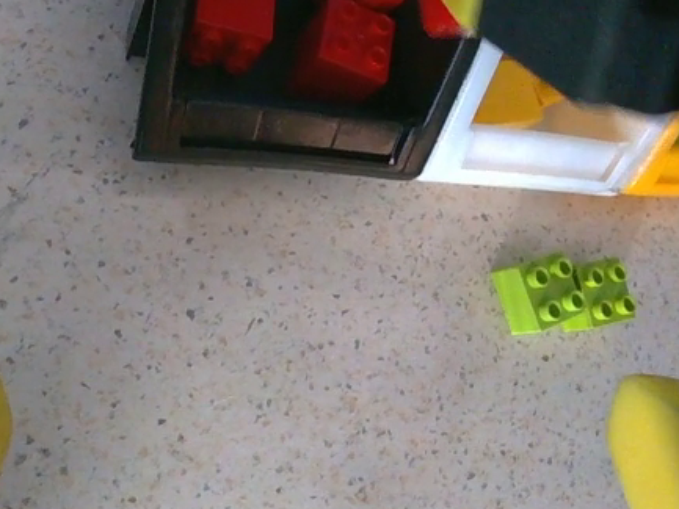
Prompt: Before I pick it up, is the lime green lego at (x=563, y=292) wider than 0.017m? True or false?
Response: True

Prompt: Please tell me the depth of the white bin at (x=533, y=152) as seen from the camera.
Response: About 28cm

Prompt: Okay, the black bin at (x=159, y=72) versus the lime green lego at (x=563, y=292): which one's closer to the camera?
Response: The black bin

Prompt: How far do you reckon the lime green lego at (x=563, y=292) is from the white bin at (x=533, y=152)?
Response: About 7cm

